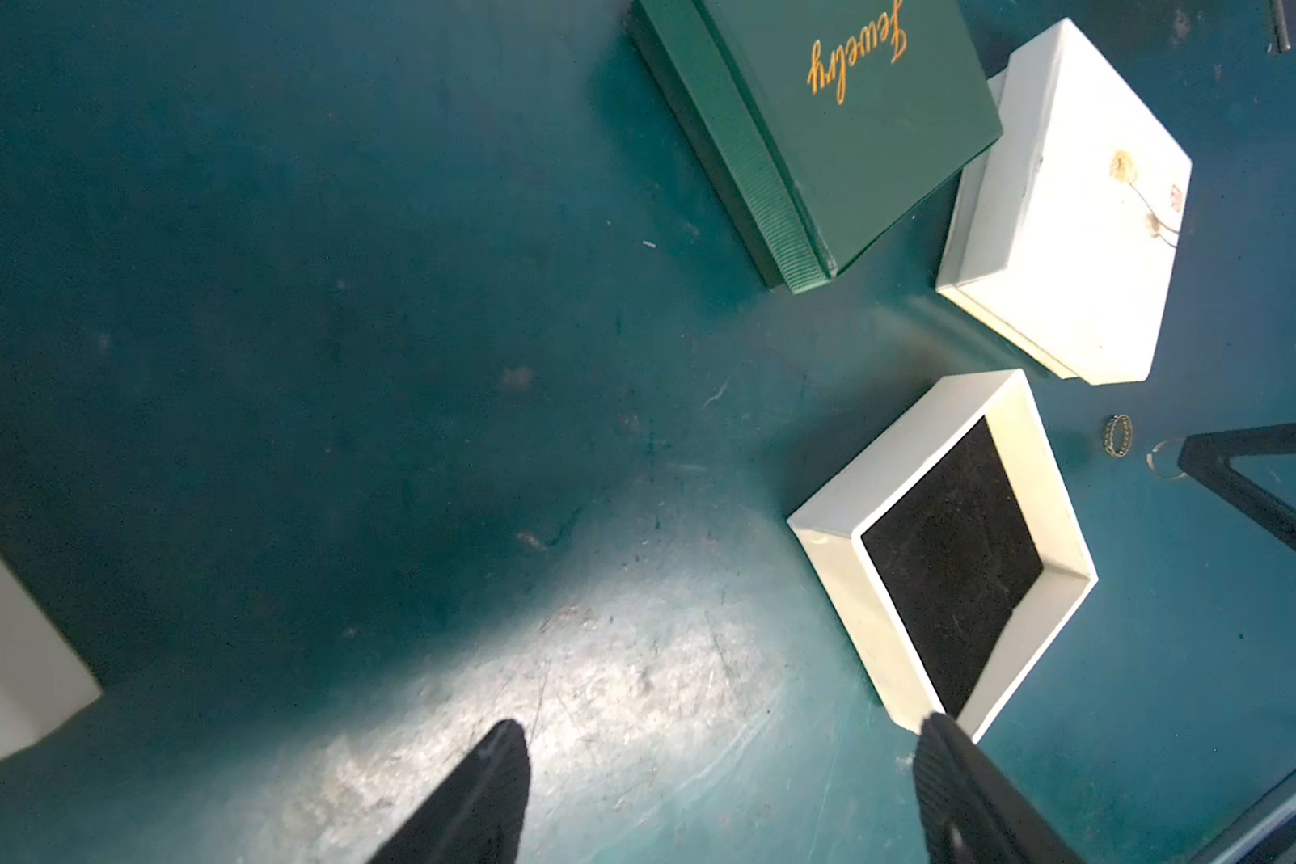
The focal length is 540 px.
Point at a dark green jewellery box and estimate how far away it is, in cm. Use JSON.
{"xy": [798, 30], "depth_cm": 13.3}
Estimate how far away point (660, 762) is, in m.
0.157
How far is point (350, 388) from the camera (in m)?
0.122
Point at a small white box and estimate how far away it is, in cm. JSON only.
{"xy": [986, 401], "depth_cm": 17.5}
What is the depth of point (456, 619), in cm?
13.2
